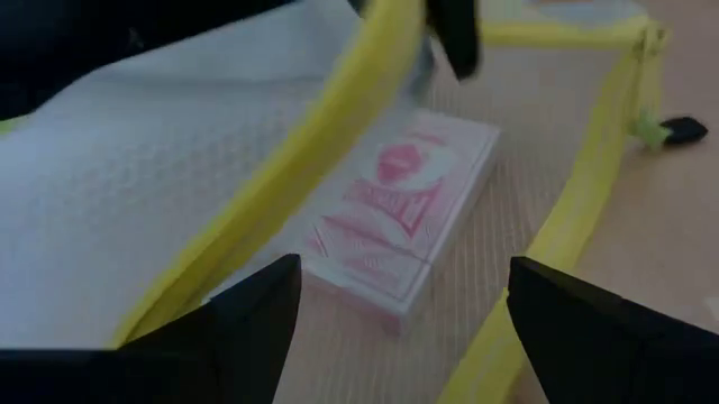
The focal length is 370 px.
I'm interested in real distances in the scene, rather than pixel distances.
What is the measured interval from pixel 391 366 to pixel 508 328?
0.138ft

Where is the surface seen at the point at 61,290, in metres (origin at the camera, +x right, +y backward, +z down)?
(-0.135, -0.161, 0.038)

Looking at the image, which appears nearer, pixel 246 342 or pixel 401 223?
pixel 246 342

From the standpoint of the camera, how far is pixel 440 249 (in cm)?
13.3

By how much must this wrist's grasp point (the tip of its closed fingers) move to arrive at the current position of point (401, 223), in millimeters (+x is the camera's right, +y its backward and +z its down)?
(5, -28, -12)

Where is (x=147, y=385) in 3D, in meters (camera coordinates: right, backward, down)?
(-0.025, -0.041, 0.021)

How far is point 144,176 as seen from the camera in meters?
0.173

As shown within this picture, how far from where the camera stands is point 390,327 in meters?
0.126

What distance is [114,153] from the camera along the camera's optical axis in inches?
7.15

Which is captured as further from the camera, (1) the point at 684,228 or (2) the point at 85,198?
(2) the point at 85,198

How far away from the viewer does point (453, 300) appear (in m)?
0.133

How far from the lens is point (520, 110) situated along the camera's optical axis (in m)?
0.187

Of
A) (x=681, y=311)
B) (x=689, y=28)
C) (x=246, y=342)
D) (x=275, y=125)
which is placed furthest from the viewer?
(x=689, y=28)

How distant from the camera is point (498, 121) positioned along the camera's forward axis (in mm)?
184

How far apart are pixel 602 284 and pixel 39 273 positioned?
0.775ft

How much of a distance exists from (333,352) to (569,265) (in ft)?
0.299

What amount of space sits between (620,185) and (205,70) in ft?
0.661

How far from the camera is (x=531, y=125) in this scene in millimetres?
180

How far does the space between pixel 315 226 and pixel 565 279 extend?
0.283ft

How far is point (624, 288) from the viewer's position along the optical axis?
0.127 meters

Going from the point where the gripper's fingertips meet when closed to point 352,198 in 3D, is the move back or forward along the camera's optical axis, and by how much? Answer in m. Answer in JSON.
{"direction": "forward", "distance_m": 0.033}

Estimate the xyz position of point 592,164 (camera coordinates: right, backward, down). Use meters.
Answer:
(0.101, -0.158, -0.018)

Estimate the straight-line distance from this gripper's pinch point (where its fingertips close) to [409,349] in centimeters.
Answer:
3.4

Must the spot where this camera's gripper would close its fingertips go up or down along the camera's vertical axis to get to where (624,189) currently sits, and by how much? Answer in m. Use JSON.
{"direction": "up", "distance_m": 0.026}

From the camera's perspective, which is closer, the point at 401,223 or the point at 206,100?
the point at 401,223

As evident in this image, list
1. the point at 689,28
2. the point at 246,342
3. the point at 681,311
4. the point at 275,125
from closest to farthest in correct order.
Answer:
the point at 246,342
the point at 681,311
the point at 275,125
the point at 689,28

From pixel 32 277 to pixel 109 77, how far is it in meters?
0.112
